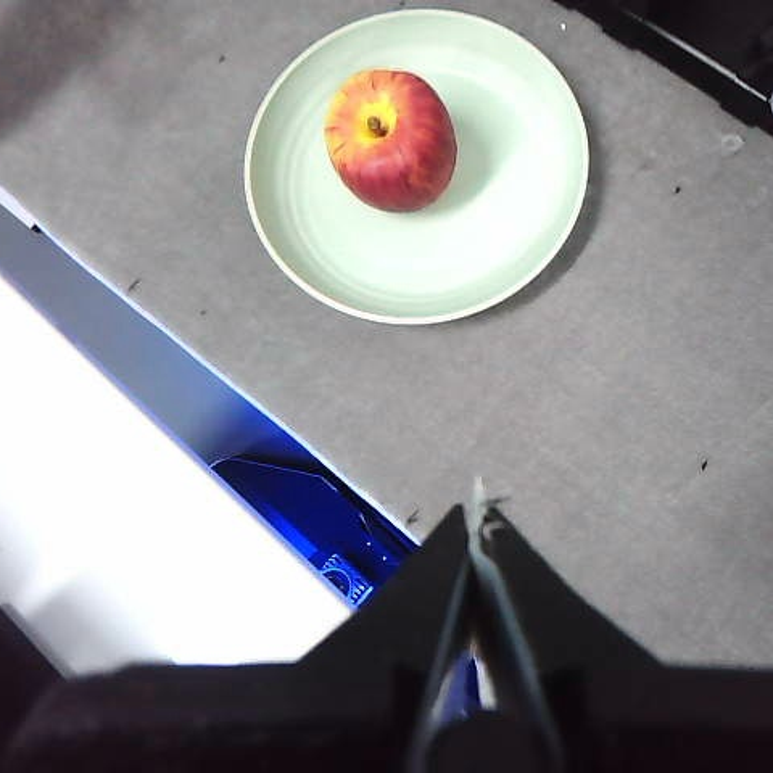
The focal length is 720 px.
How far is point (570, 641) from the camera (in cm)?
8.4
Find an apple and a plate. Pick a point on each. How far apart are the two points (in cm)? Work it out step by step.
Apple: pixel (390, 137), depth ≈ 37.5 cm
Plate: pixel (443, 261), depth ≈ 42.5 cm
Gap across the image ≈ 6.1 cm
Depth gap = 42.5 - 37.5 = 5.0 cm
Total distance = sqrt(gap across the image^2 + depth gap^2) = sqrt(6.1^2 + 5.0^2) = 7.9 cm
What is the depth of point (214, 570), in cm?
38.6
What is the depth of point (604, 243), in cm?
43.0
